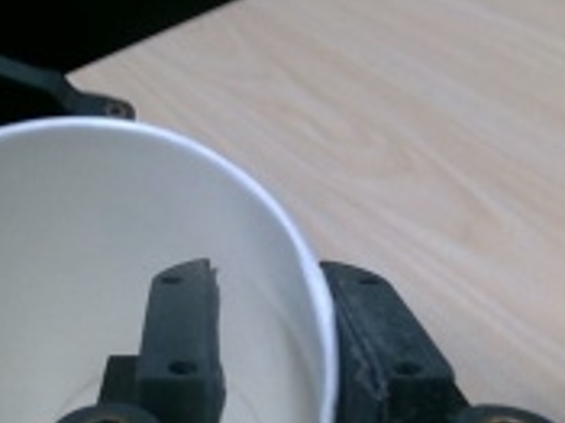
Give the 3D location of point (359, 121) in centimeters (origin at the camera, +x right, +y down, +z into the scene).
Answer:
(3.8, -4.4, 36.3)

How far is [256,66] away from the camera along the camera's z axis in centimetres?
42.6

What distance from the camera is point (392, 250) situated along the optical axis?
287 millimetres

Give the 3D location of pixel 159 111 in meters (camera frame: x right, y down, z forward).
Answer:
(-0.072, -0.058, 0.408)

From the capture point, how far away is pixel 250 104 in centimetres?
39.3

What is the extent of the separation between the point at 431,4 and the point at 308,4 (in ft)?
0.259

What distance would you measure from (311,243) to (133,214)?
0.684 ft

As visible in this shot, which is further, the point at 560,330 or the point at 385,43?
the point at 385,43

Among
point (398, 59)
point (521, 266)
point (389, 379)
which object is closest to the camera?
point (389, 379)

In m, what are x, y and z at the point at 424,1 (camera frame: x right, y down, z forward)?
(0.084, -0.126, 0.451)

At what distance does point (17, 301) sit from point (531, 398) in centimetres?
17.9

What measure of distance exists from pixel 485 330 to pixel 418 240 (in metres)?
0.053

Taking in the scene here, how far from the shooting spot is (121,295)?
0.360 ft

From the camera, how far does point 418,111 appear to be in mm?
361

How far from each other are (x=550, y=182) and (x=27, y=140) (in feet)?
0.845

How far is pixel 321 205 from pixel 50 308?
222 mm

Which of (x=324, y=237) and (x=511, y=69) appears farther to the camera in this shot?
(x=511, y=69)

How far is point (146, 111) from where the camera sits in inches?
16.17

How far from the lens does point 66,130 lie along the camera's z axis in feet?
0.287

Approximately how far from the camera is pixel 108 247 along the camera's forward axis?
0.098 m

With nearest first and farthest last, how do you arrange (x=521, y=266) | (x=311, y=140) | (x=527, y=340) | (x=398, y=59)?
1. (x=527, y=340)
2. (x=521, y=266)
3. (x=311, y=140)
4. (x=398, y=59)

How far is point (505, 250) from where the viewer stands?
27.7 cm

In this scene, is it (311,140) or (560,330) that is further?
(311,140)
